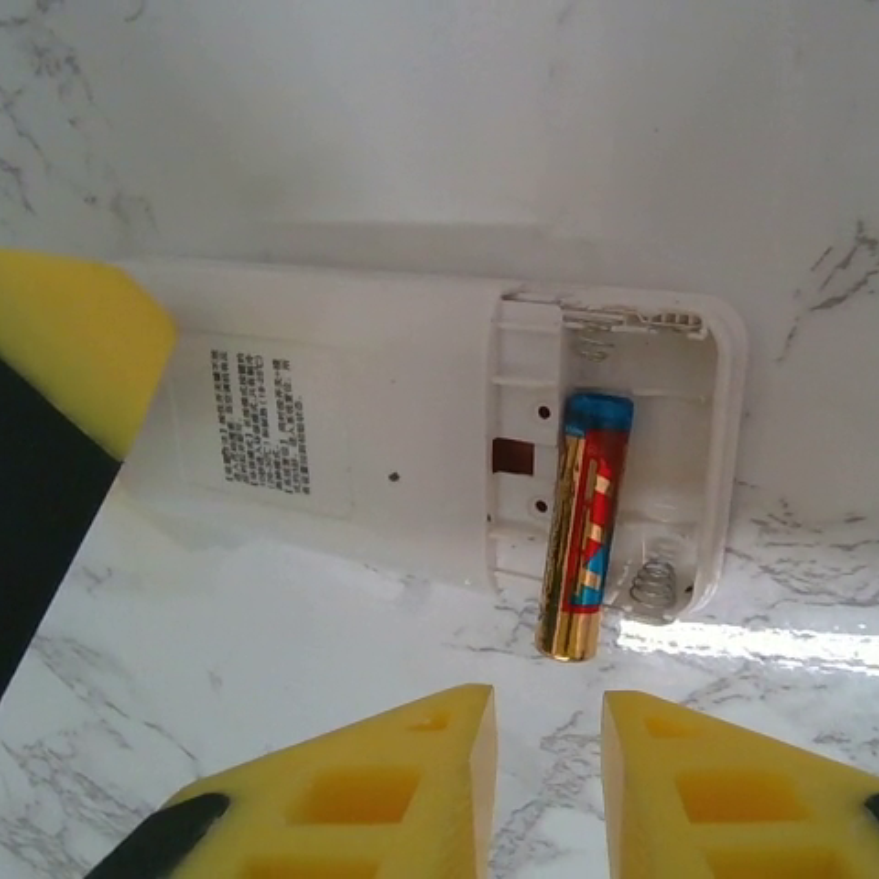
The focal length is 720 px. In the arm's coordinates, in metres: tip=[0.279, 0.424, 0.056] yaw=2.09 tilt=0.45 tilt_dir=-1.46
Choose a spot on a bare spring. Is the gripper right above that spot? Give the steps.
Bare spring: pixel (652, 583)
Where the gripper would land: (639, 600)
Offset right in the image ≈ 0.002 m
Offset up in the image ≈ 0.003 m
Image right, in the arm's axes = (cos(yaw), sin(yaw)) = (cos(2.09), sin(2.09)) = (-0.496, 0.868)
Image up, in the arm's axes = (-sin(yaw), cos(yaw)) = (-0.868, -0.496)
Move = offset right × image right + offset up × image up = 0.002 × (-0.496, 0.868) + 0.003 × (-0.868, -0.496) = (-0.004, 0.000) m
Goal = tip + move = (0.279, 0.424) + (-0.004, 0.000) = (0.275, 0.424) m
Length of the move = √((-0.004)² + 0.000²) = 0.004 m
Lined up (within 0.02 m)? 0.004 < 0.02, so yes
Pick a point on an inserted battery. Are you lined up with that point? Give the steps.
Inserted battery: pixel (581, 522)
Where the gripper would land: (639, 600)
Offset right in the image ≈ -0.007 m
Offset up in the image ≈ 0.019 m
Image right, in the arm's axes = (cos(yaw), sin(yaw)) = (cos(2.09), sin(2.09)) = (-0.496, 0.868)
Image up, in the arm's axes = (-sin(yaw), cos(yaw)) = (-0.868, -0.496)
Move = offset right × image right + offset up × image up = -0.007 × (-0.496, 0.868) + 0.019 × (-0.868, -0.496) = (-0.013, -0.015) m
Goal = tip + move = (0.279, 0.424) + (-0.013, -0.015) = (0.266, 0.409) m
Length of the move = √((-0.013)² + (-0.015)²) = 0.01985 m
Lined up (within 0.02 m)? 0.01985 < 0.02, so yes
